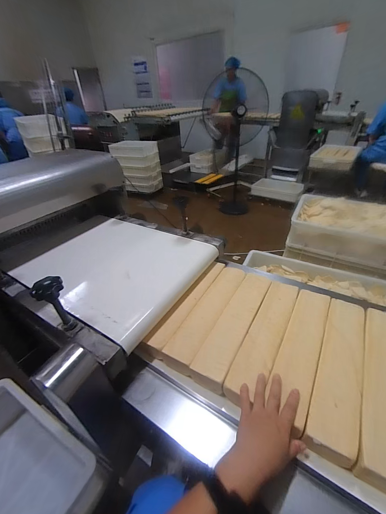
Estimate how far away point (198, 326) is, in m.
0.632
